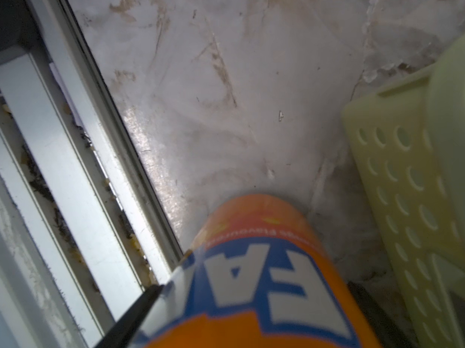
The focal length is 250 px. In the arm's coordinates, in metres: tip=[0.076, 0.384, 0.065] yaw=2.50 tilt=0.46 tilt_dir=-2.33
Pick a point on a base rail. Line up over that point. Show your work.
Base rail: at (77, 164)
Where the gripper would land: (252, 248)
Gap right in the picture ≈ -0.095 m
Gap up in the picture ≈ 0.045 m
Picture right, in the arm's axes = (cos(yaw), sin(yaw)) = (cos(2.50), sin(2.50)) = (-0.801, 0.598)
Picture up, in the arm's axes = (-sin(yaw), cos(yaw)) = (-0.598, -0.801)
Move = gap right × picture right + gap up × picture up = -0.095 × (-0.801, 0.598) + 0.045 × (-0.598, -0.801) = (0.049, -0.093) m
Goal = tip + move = (0.076, 0.384) + (0.049, -0.093) = (0.125, 0.291) m
Distance to move = √(0.049² + (-0.093)²) = 0.105 m
Lined up to begin with (within 0.02 m)? 0.105 ≥ 0.02, so no
